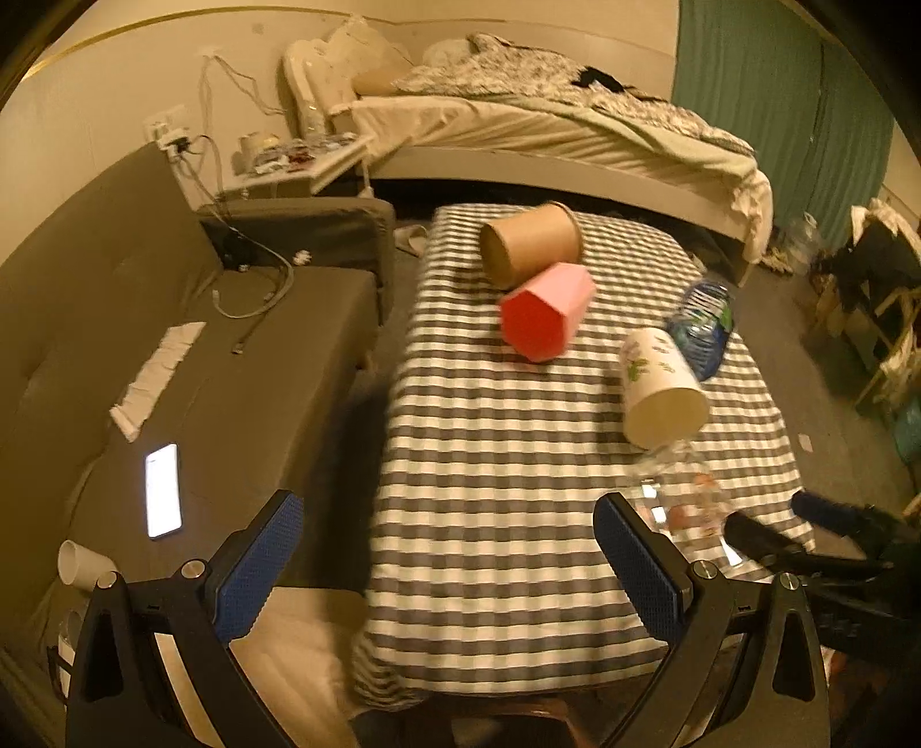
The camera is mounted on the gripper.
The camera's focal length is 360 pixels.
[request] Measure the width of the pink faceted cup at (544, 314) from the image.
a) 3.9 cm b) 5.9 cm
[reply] b
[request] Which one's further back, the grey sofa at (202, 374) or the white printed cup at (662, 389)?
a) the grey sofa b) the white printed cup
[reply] a
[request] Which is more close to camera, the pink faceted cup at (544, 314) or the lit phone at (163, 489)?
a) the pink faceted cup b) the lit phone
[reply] a
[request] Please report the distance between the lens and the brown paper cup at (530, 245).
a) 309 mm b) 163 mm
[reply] a
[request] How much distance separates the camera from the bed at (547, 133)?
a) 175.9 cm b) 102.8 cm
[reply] b
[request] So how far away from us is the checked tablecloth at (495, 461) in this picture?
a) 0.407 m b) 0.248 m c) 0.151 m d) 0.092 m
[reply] b
